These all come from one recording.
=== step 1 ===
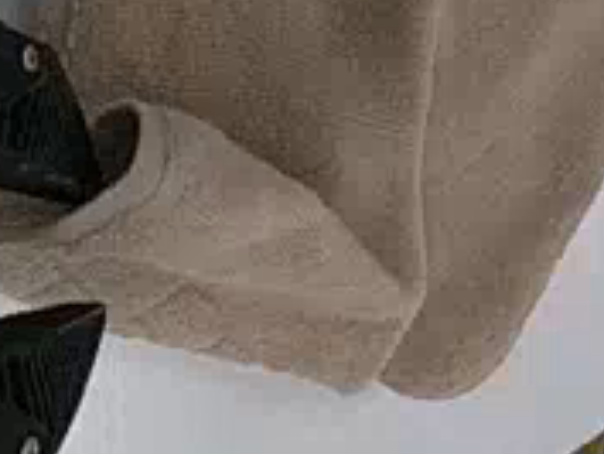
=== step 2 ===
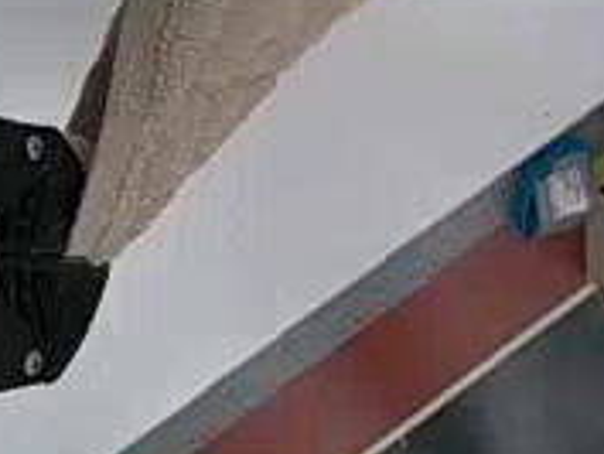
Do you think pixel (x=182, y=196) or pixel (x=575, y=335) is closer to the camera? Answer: Pixel (x=182, y=196)
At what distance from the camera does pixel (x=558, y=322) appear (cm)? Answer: Approx. 312.1 centimetres
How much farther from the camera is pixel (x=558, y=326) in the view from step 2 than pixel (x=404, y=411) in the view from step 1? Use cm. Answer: 276.7 centimetres
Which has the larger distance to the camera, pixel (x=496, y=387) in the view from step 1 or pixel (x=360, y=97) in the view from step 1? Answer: Pixel (x=496, y=387) in the view from step 1
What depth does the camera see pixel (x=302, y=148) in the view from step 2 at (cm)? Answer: Approx. 45.0 centimetres
